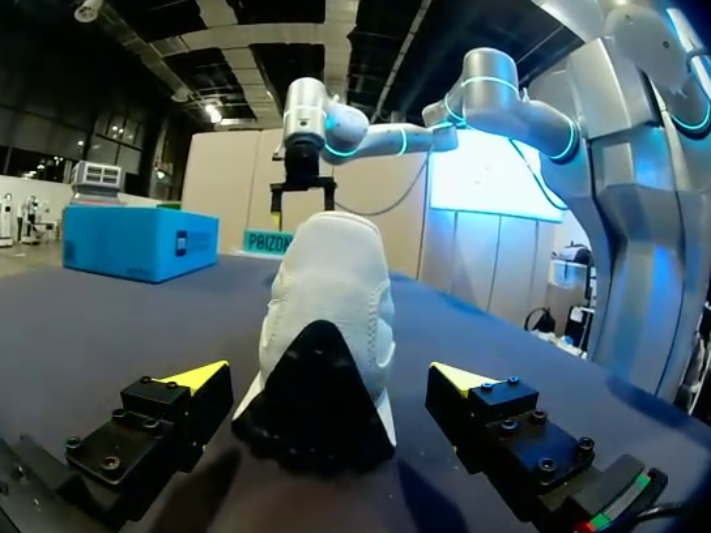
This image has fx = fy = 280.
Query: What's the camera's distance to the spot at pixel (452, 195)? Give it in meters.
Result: Somewhere near 1.95 m.
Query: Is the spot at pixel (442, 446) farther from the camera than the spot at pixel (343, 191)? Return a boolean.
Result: False
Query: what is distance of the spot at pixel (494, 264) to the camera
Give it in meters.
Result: Its depth is about 2.44 m.
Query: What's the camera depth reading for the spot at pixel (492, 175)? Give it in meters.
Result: Somewhere near 1.78 m.
